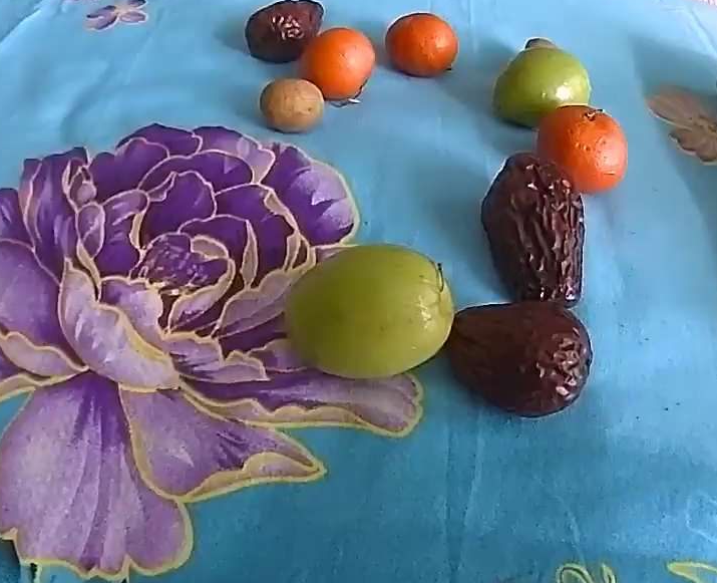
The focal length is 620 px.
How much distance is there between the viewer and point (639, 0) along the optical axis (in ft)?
1.299

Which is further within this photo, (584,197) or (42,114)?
(42,114)

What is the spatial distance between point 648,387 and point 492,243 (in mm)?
73

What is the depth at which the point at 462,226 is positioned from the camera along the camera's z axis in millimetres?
231

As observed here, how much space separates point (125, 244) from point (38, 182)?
0.062 metres

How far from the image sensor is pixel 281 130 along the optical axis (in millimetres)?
261

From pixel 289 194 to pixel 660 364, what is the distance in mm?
150

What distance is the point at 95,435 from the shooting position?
169 mm

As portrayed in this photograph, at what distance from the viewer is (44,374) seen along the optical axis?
17.9cm

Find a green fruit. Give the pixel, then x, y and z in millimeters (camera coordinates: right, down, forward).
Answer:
(368, 310), at (3, 5, 172)

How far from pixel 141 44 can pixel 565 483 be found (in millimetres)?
299

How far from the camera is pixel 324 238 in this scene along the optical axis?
223mm

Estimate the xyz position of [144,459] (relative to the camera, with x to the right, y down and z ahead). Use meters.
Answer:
(-0.062, 0.048, 0.166)

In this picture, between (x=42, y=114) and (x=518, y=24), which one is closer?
(x=42, y=114)

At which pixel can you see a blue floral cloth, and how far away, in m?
[95,52], 0.309 m

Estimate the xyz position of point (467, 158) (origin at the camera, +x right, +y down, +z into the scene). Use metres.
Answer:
(0.048, -0.057, 0.258)

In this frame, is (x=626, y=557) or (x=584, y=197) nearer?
(x=626, y=557)

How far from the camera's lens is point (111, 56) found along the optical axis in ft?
1.001

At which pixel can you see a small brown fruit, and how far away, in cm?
(291, 104), 25.3 cm

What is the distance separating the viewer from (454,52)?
29.7 centimetres
